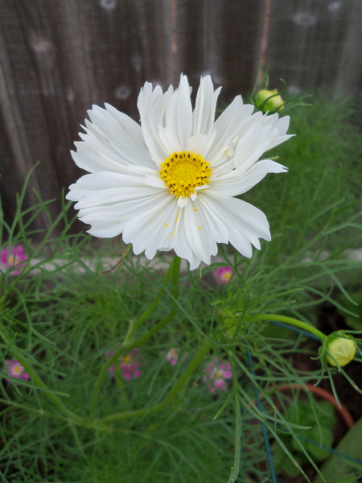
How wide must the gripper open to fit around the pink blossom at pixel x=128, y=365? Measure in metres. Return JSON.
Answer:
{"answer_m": 0.023}
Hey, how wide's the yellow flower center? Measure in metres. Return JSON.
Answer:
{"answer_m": 0.018}
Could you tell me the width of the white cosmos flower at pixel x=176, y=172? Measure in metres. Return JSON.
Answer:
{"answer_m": 0.073}
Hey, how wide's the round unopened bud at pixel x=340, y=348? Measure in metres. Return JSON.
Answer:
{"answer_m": 0.011}
